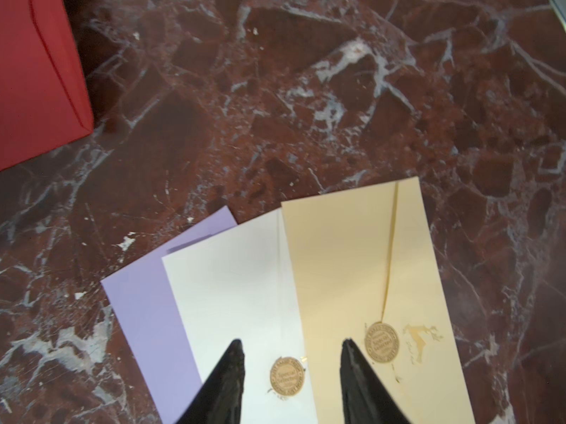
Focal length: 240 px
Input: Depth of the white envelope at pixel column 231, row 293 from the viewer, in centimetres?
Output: 18.1
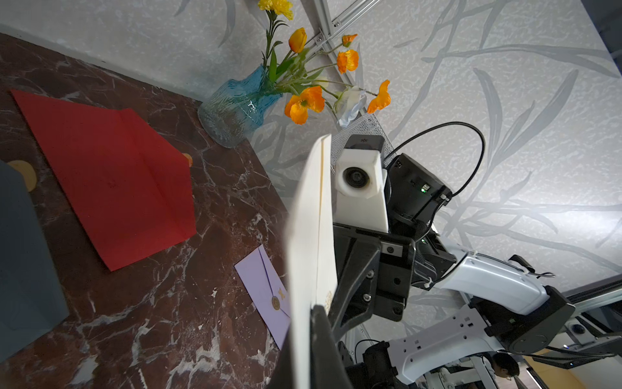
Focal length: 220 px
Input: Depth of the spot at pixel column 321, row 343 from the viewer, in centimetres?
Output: 7.1
